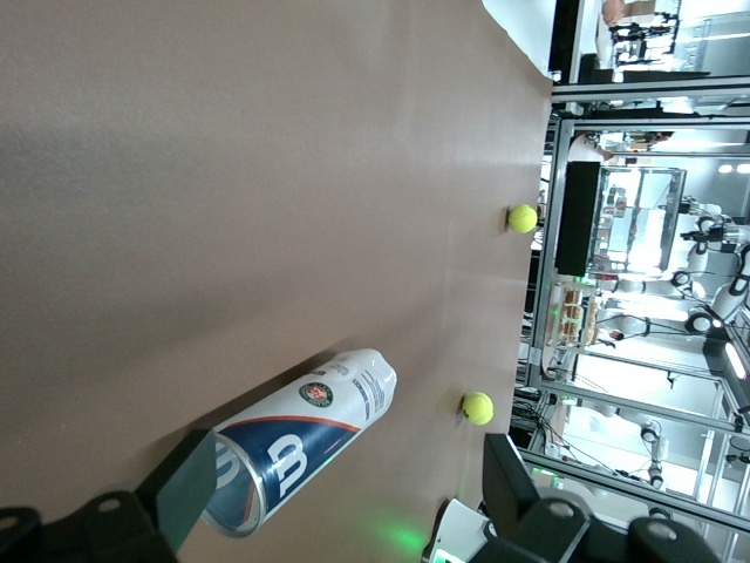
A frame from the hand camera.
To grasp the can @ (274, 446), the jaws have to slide left.
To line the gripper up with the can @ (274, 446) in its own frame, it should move 6.5 cm left and 6.7 cm down.
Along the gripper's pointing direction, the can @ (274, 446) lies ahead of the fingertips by 15.7 cm.
